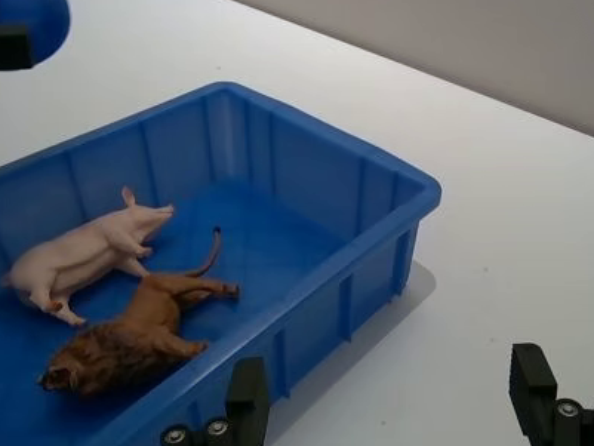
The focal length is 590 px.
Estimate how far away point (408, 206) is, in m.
0.297
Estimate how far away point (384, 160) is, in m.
0.328
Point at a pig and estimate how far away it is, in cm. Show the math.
Position in the image: (86, 254)
Edge pixels: (31, 306), (155, 208)
Apparent size = sqrt((155 - 31)^2 + (306 - 208)^2) = 158 px
Physical size: about 8.4 cm
Distance from the camera = focal length * physical size / apparent size = 590 * 8.4 / 158 = 31.4 cm
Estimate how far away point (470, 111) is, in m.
0.534
